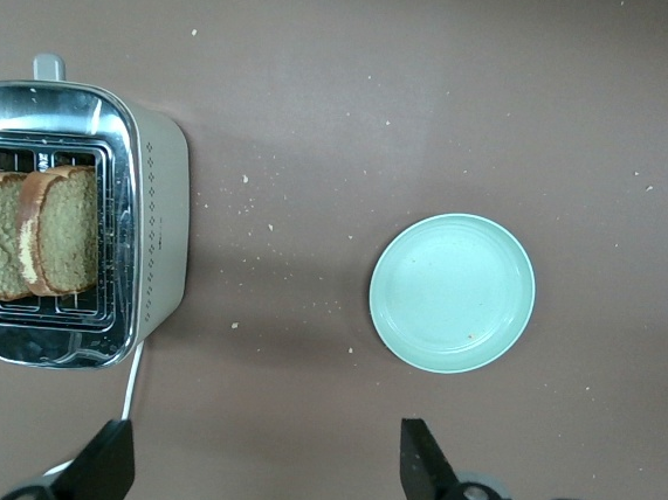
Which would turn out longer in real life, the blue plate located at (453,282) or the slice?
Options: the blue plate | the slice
the blue plate
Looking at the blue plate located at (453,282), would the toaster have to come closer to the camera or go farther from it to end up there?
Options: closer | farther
farther
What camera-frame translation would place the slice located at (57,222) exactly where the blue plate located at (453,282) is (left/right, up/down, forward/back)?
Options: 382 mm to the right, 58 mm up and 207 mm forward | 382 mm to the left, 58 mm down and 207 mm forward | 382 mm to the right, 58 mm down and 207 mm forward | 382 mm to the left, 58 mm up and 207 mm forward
382 mm to the right, 58 mm down and 207 mm forward
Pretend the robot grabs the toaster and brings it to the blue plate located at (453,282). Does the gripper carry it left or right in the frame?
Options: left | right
right
